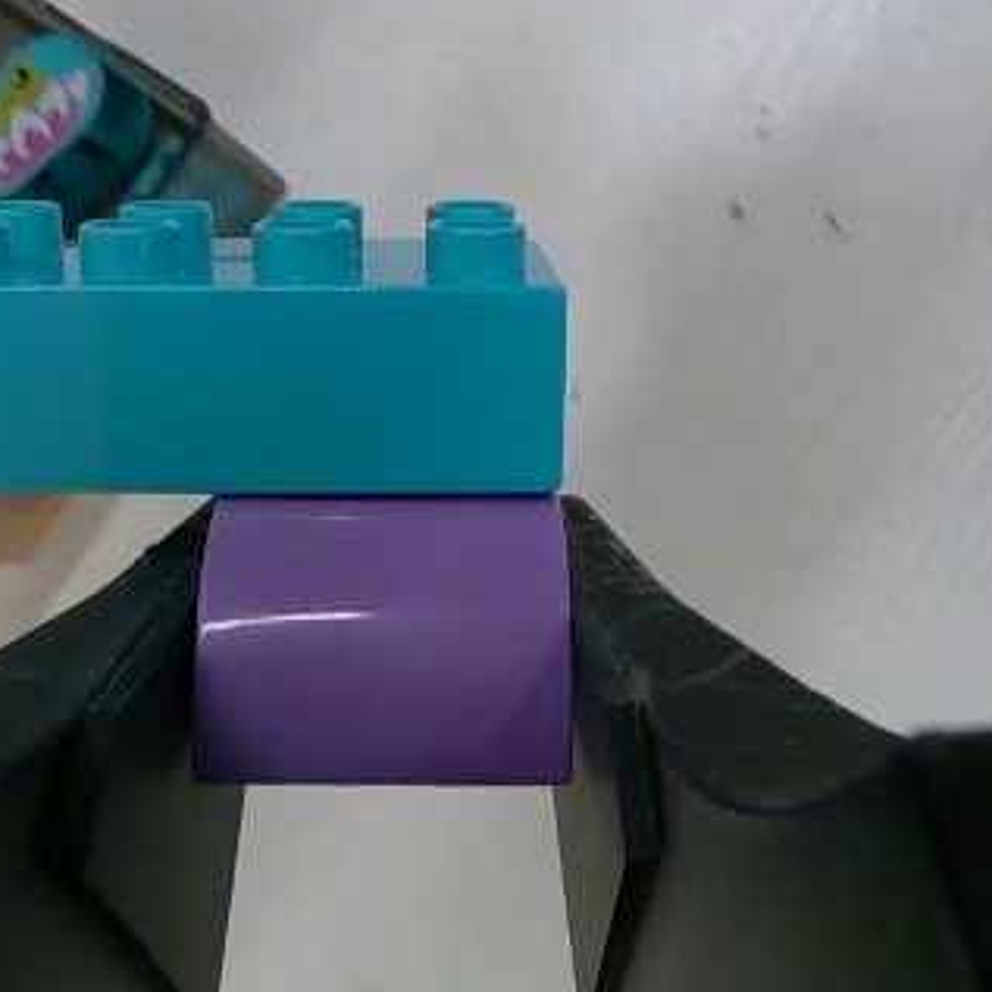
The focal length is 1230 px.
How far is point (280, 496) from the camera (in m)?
0.11
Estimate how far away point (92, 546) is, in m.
0.39
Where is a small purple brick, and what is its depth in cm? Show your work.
Pixel: (383, 636)
Edge pixels: (383, 499), (383, 783)
Span in pixels = 783 - 499 = 284 px
Physical span ≈ 2.4 cm
Distance from the camera = focal length * physical span / span in pixels = 1230 * 2.4 / 284 = 10.4 cm
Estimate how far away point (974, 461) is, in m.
0.33
